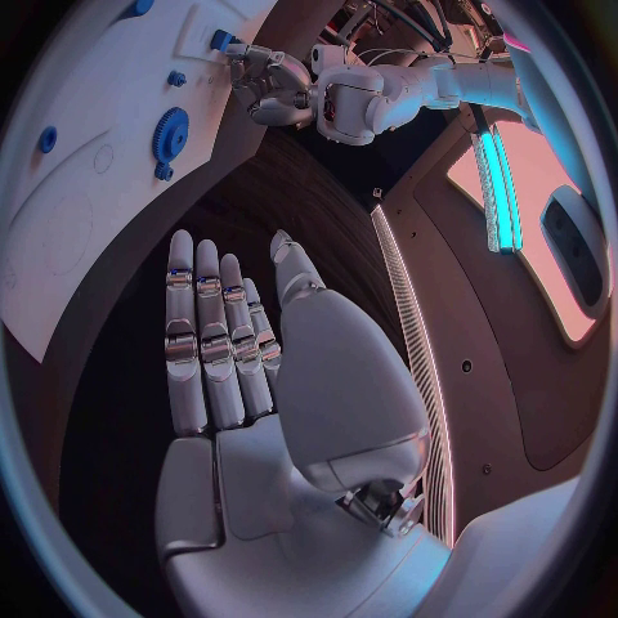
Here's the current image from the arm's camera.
- What depth does the camera see the surface at x=449, y=303 at in centimetres? Use a full sentence.
- The surface at x=449, y=303 lies at roughly 138cm from the camera.
- how far is the surface at x=449, y=303 from the surface at x=407, y=326 in real life
Give it in centimetres. Use a full sentence.
- A string stretched from the surface at x=407, y=326 to the surface at x=449, y=303 would measure 52cm.
- Where along the depth axis is the surface at x=403, y=219, counting from the camera in centimetres? Use a full sentence.
- From the viewpoint of this photo, the surface at x=403, y=219 is 220cm away.
- Roughly how far is the surface at x=440, y=186 from the surface at x=197, y=164 in the actual scene in centimetres? Use a full sentence.
- The distance from the surface at x=440, y=186 to the surface at x=197, y=164 is 279cm.
- Estimate depth: the surface at x=197, y=164. Give it in centimetres. Use a full sentence.
- In this image, the depth of the surface at x=197, y=164 is roughly 25cm.
- What is the depth value of the surface at x=404, y=262 in centimetres? Use a full sentence.
- From where the picture was taken, the surface at x=404, y=262 is about 203cm away.
